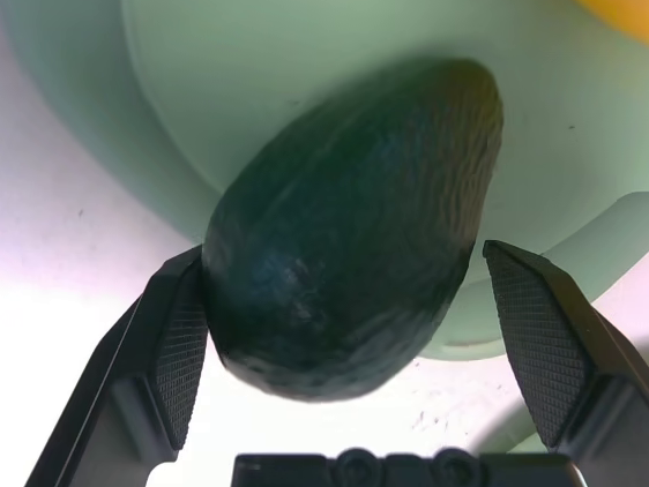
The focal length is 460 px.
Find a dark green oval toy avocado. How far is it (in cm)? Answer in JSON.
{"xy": [350, 230], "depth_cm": 9.3}
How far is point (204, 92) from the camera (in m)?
0.126
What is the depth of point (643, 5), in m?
0.113
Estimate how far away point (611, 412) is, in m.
0.076
